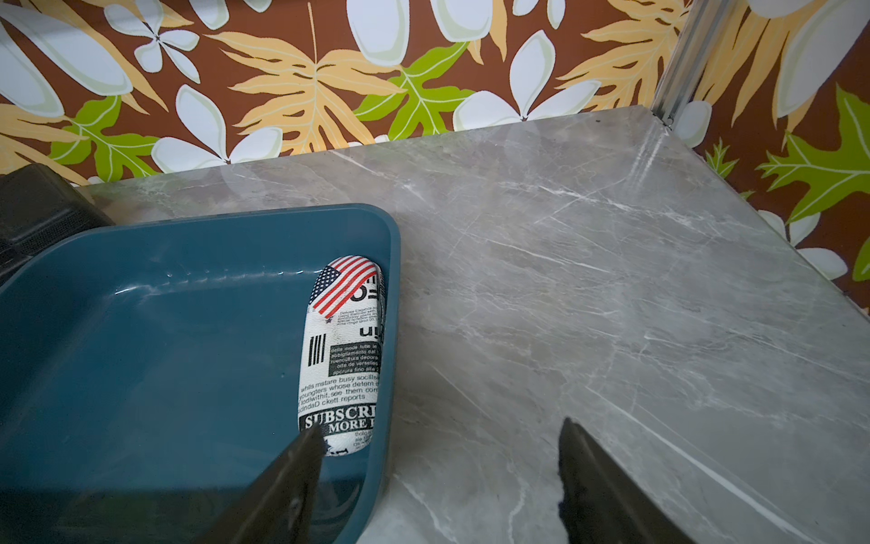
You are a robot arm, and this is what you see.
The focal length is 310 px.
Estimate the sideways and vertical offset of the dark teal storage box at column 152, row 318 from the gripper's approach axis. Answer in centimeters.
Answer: left by 28.8 cm, down by 9.0 cm
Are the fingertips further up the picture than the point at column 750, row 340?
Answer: no
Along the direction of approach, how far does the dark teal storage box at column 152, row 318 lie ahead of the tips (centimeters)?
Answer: 19.3 cm
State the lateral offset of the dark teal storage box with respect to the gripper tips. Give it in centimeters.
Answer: left by 28.8 cm
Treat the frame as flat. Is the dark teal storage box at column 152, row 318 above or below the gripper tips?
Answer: above
